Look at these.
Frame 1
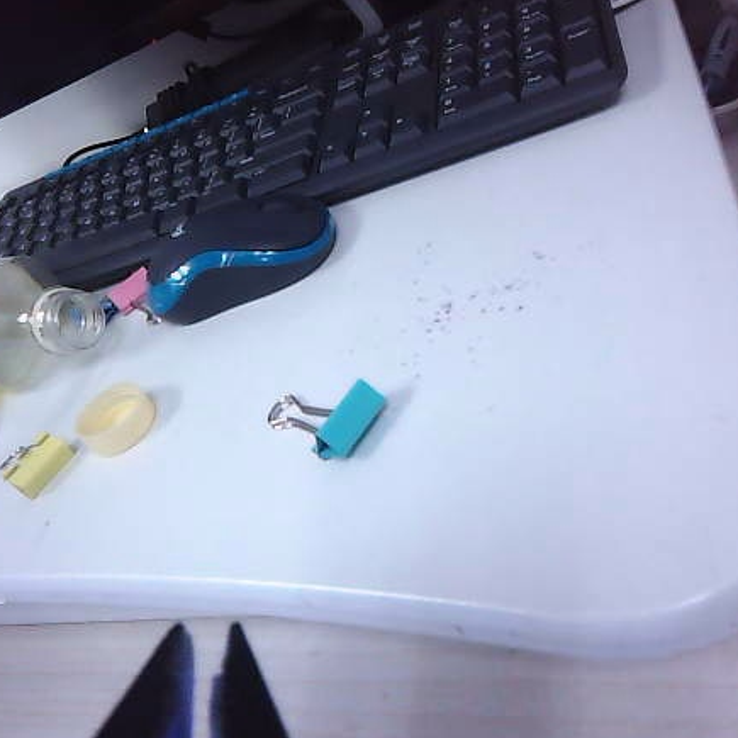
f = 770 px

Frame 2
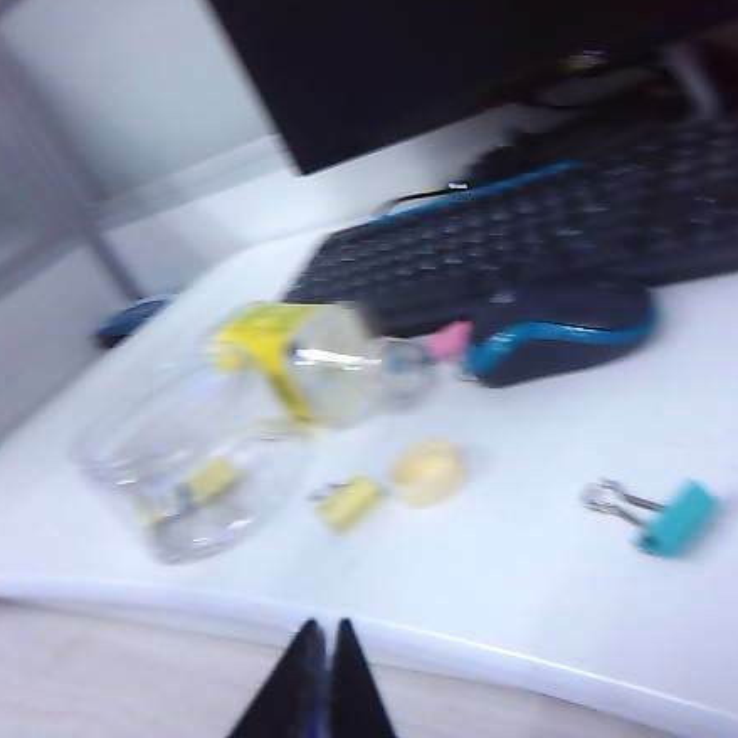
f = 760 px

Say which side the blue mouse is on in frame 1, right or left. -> Left
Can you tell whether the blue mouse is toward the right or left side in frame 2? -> Right
